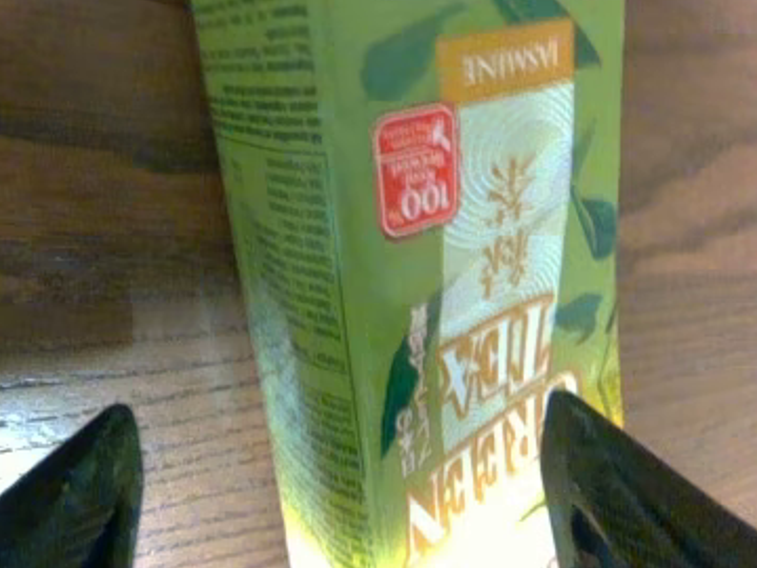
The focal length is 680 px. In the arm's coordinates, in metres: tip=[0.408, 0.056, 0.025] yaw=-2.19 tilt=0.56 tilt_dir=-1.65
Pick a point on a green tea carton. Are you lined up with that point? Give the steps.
Green tea carton: pixel (440, 192)
Where the gripper would land: (326, 457)
Gap right in the image ≈ 0.011 m
Gap up in the image ≈ 0.038 m
Image right, in the arm's axes = (cos(yaw), sin(yaw)) = (cos(-2.19), sin(-2.19)) = (-0.580, -0.814)
Image up, in the arm's axes = (-sin(yaw), cos(yaw)) = (0.814, -0.580)
Move = gap right × image right + gap up × image up = 0.011 × (-0.580, -0.814) + 0.038 × (0.814, -0.580) = (0.025, -0.031) m
Goal = tip + move = (0.408, 0.056) + (0.025, -0.031) = (0.433, 0.025) m
Distance to move = √(0.025² + (-0.031)²) = 0.040 m
Lined up (within 0.02 m)? 0.040 ≥ 0.02, so no
